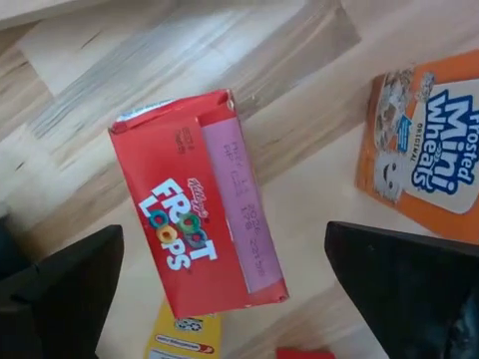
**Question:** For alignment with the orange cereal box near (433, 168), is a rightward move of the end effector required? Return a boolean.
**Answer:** true

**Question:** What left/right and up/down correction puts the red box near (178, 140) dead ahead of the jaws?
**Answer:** 0.01 metres left, 0.04 metres up

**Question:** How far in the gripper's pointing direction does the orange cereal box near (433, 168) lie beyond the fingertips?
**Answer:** 0.04 metres

